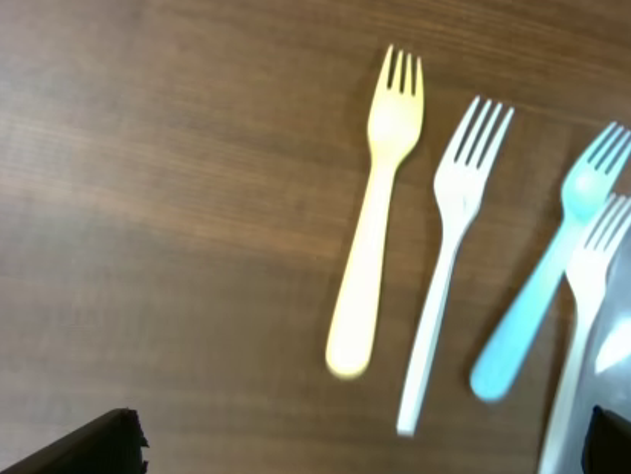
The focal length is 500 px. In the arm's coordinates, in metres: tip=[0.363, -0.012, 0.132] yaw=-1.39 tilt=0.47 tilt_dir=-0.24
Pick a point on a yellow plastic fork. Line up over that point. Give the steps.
Yellow plastic fork: at (398, 103)
Where the gripper would land: (302, 319)
Error right in the picture: about 0.043 m
Error up in the picture: about 0.104 m
Picture right, in the arm's axes = (cos(yaw), sin(yaw)) = (cos(-1.39), sin(-1.39)) = (0.180, -0.984)
Picture up, in the arm's axes = (-sin(yaw), cos(yaw)) = (0.984, 0.180)
Move = error right * picture right + error up * picture up = 0.043 * (0.180, -0.984) + 0.104 * (0.984, 0.180) = (0.110, -0.024) m
New position = tip + move = (0.363, -0.012) + (0.110, -0.024) = (0.473, -0.036) m
Distance to move = sqrt(0.110^2 + (-0.024)^2) = 0.113 m
Lined up before the move (within 0.02 m)? 0.113 >= 0.02, so no
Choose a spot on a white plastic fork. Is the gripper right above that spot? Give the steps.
White plastic fork: at (465, 164)
Where the gripper would land: (302, 319)
Error right in the picture: about 0.081 m
Error up in the picture: about 0.077 m
Picture right, in the arm's axes = (cos(yaw), sin(yaw)) = (cos(-1.39), sin(-1.39)) = (0.180, -0.984)
Picture up, in the arm's axes = (-sin(yaw), cos(yaw)) = (0.984, 0.180)
Move = error right * picture right + error up * picture up = 0.081 * (0.180, -0.984) + 0.077 * (0.984, 0.180) = (0.090, -0.066) m
New position = tip + move = (0.363, -0.012) + (0.090, -0.066) = (0.453, -0.078) m
Distance to move = sqrt(0.090^2 + (-0.066)^2) = 0.112 m
Lined up (within 0.02 m)? 0.112 >= 0.02, so no
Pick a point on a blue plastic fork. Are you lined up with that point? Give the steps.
Blue plastic fork: at (595, 173)
Where the gripper would land: (302, 319)
Error right in the picture: about 0.155 m
Error up in the picture: about 0.075 m
Picture right, in the arm's axes = (cos(yaw), sin(yaw)) = (cos(-1.39), sin(-1.39)) = (0.180, -0.984)
Picture up, in the arm's axes = (-sin(yaw), cos(yaw)) = (0.984, 0.180)
Move = error right * picture right + error up * picture up = 0.155 * (0.180, -0.984) + 0.075 * (0.984, 0.180) = (0.102, -0.139) m
New position = tip + move = (0.363, -0.012) + (0.102, -0.139) = (0.465, -0.151) m
Distance to move = sqrt(0.102^2 + (-0.139)^2) = 0.172 m
Lined up (within 0.02 m)? 0.172 >= 0.02, so no
